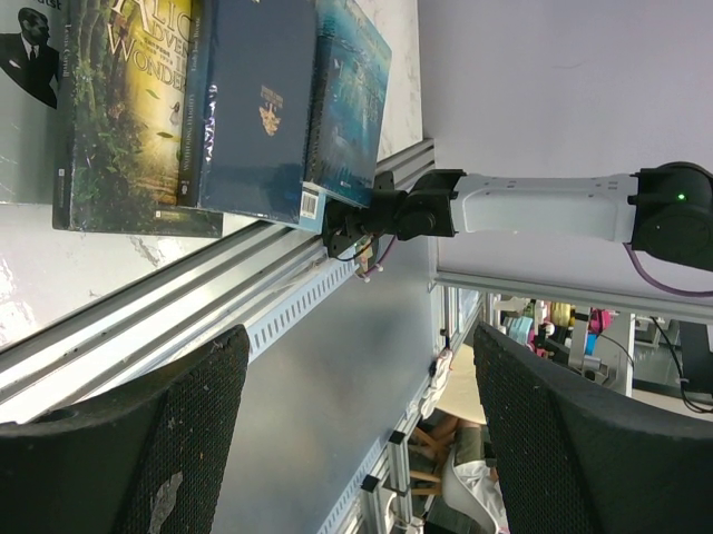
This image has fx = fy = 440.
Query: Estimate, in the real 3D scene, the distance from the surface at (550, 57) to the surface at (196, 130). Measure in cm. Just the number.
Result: 62.0
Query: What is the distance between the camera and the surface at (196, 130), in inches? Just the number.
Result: 12.4
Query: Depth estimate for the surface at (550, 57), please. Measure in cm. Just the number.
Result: 69.8
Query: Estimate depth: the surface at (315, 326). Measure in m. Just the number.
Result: 0.568
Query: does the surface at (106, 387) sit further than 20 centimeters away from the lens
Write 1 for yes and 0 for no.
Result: 1
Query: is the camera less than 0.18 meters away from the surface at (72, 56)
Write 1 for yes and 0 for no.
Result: 0
